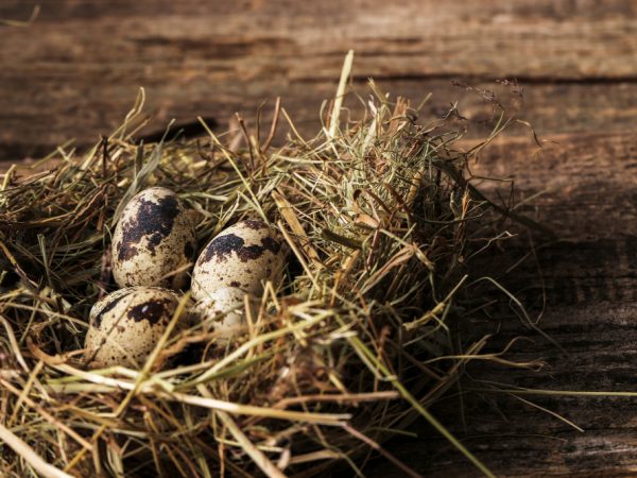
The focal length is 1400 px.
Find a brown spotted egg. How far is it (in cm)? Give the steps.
Location: (153, 241)
Edges: (144, 285), (164, 188)
Apparent size = √((164 - 144)² + (285 - 188)²) = 99 px
Actual size ≈ 3.0 cm
Distance from the camera = focal length × actual size / apparent size = 1400 × 3.0 / 99 = 42.4 cm
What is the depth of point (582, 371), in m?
0.418
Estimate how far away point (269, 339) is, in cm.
36.8
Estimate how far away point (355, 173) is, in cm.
43.1
